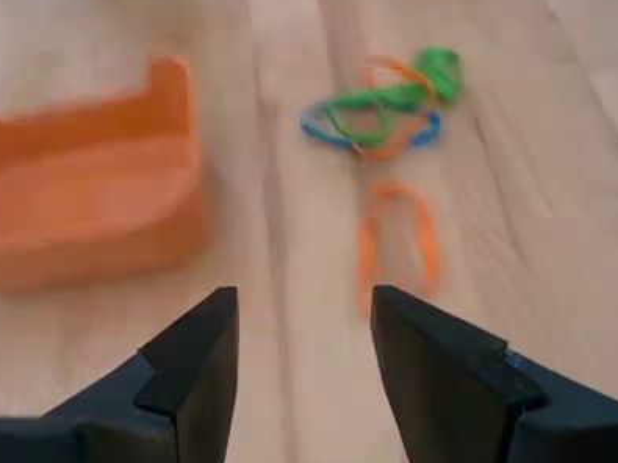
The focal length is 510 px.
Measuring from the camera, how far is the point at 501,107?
0.293 meters

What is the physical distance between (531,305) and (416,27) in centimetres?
19.0

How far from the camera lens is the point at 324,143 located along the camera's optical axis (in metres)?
0.289

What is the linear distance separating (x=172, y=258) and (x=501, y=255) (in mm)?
158

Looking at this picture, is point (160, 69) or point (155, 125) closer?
point (160, 69)

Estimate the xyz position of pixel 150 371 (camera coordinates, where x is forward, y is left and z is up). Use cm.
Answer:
(6.7, 2.1, -1.9)

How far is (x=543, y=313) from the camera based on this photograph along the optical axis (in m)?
0.234

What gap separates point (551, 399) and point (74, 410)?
57 millimetres

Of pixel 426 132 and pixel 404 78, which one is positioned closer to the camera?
pixel 426 132

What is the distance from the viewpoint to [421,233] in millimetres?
257

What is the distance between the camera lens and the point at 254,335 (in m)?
0.237

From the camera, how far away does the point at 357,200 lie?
0.269 metres

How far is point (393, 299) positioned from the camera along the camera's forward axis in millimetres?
99

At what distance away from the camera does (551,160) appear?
0.895 ft

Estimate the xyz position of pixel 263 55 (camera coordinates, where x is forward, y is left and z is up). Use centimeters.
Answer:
(32.9, 3.0, 11.5)

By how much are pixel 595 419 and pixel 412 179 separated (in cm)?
22.1

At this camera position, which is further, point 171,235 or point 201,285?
point 201,285

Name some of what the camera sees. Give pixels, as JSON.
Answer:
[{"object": "lone orange band", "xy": [399, 244]}]
